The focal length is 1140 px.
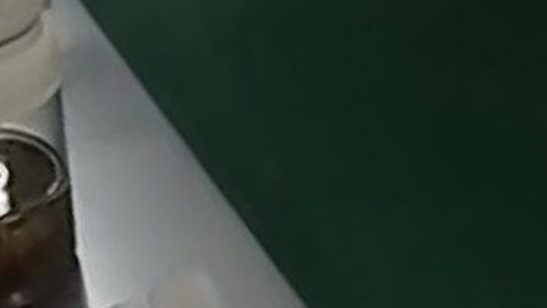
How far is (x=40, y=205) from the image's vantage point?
2.218ft

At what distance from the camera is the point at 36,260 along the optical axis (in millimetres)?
682

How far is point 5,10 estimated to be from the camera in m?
0.57

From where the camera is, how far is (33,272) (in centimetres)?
68.2

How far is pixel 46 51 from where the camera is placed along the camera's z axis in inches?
23.95

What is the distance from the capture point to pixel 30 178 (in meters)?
0.68

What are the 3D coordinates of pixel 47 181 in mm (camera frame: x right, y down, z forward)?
(-132, 16, 686)

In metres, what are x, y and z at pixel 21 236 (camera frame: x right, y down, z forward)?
(-0.144, 0.047, 0.672)

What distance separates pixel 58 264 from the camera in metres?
0.69

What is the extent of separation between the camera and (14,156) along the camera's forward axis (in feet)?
2.26

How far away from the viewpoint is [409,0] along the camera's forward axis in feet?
4.00

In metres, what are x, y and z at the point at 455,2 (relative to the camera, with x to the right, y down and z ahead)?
(0.197, -0.165, 1.221)
